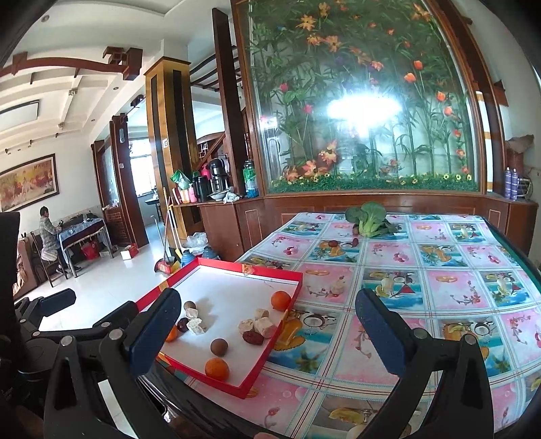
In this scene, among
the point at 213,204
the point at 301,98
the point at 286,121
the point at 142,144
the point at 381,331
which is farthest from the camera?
the point at 142,144

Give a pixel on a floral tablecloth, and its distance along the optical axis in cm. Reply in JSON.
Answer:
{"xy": [406, 304], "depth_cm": 27.8}

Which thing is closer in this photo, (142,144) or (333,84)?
(333,84)

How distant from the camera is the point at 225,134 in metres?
1.827

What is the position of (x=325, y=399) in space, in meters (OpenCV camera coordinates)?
(0.062, 0.188, 0.164)

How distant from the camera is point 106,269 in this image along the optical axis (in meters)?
2.424

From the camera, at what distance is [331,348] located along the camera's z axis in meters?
0.239

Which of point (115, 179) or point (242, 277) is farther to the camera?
point (115, 179)

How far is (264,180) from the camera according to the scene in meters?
1.687

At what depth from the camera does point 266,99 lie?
148.7 centimetres

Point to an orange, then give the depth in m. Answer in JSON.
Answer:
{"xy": [216, 368], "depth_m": 0.198}

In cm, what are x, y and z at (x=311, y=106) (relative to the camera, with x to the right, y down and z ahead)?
(32.6, -91.7, 134.7)

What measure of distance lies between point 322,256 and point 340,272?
0.091 m

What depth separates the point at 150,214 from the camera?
13.752 ft

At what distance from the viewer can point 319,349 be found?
0.242 m

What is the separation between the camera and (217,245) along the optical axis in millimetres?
1912

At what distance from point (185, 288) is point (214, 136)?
5.788m

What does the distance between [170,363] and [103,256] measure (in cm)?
405.7

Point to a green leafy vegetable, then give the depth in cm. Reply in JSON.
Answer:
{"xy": [369, 220], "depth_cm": 55.3}

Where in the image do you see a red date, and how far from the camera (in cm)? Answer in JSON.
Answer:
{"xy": [253, 338], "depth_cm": 26.1}

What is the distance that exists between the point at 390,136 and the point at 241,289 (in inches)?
56.04
